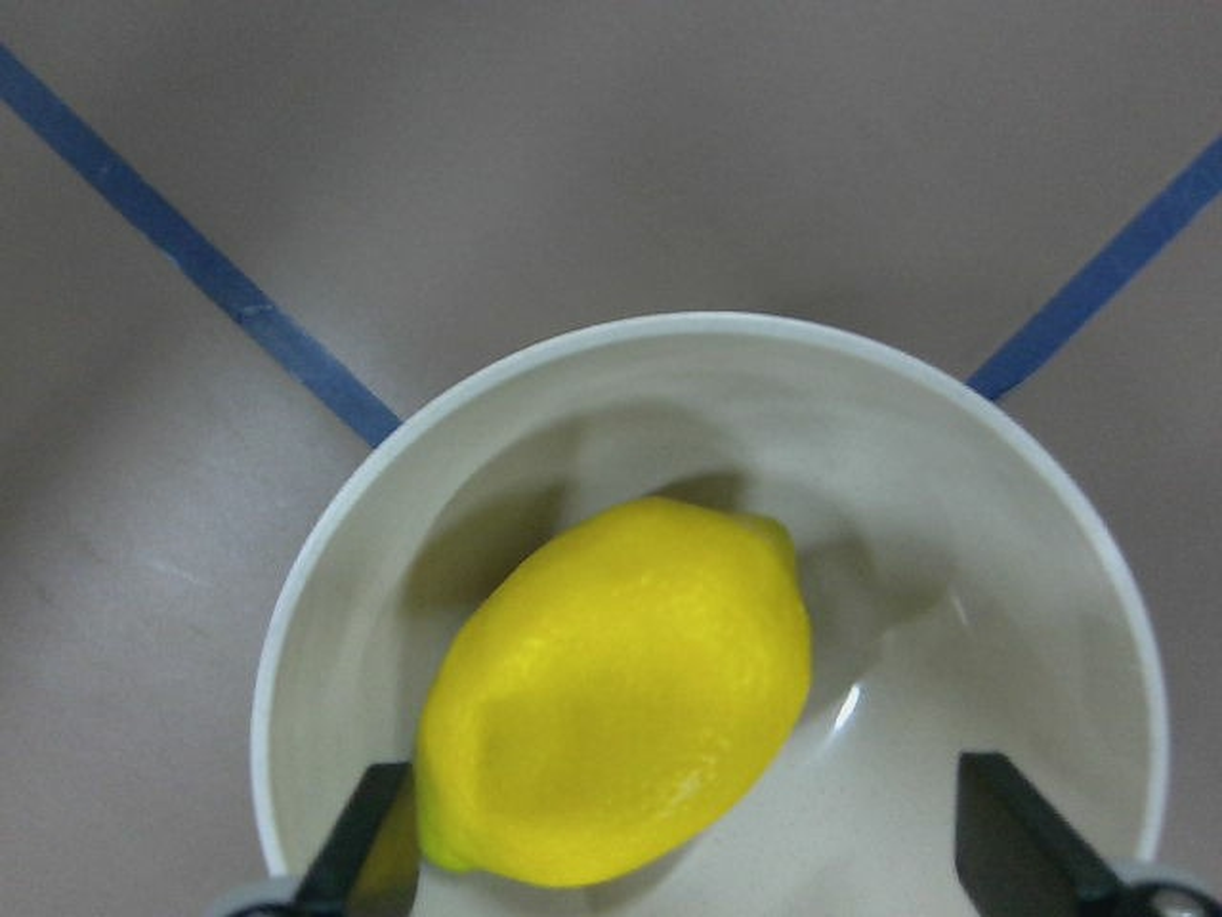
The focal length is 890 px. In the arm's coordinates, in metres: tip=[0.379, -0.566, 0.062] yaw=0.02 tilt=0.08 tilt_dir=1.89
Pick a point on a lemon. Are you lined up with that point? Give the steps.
Lemon: pixel (615, 696)
Going straight down, the gripper lands at: (678, 766)
Error right in the image ~ -0.012 m
Error up in the image ~ 0.013 m
Image right, in the arm's axes = (cos(yaw), sin(yaw)) = (cos(0.02), sin(0.02)) = (1.000, 0.020)
Image up, in the arm's axes = (-sin(yaw), cos(yaw)) = (-0.020, 1.000)
Move = error right * image right + error up * image up = -0.012 * (1.000, 0.020) + 0.013 * (-0.020, 1.000) = (-0.012, 0.013) m
New position = tip + move = (0.379, -0.566) + (-0.012, 0.013) = (0.367, -0.553) m
Length of the move = sqrt((-0.012)**2 + 0.013**2) = 0.018 m
Lined up (within 0.02 m)? 0.018 < 0.02, so yes
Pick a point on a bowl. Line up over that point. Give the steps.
Bowl: pixel (917, 488)
Going straight down, the gripper lands at: (678, 766)
Error right in the image ~ 0.050 m
Error up in the image ~ 0.050 m
Image right, in the arm's axes = (cos(yaw), sin(yaw)) = (cos(0.02), sin(0.02)) = (1.000, 0.020)
Image up, in the arm's axes = (-sin(yaw), cos(yaw)) = (-0.020, 1.000)
Move = error right * image right + error up * image up = 0.050 * (1.000, 0.020) + 0.050 * (-0.020, 1.000) = (0.049, 0.051) m
New position = tip + move = (0.379, -0.566) + (0.049, 0.051) = (0.428, -0.515) m
Length of the move = sqrt(0.049**2 + 0.051**2) = 0.071 m
Lined up already (within 0.02 m)? 0.071 >= 0.02, so no
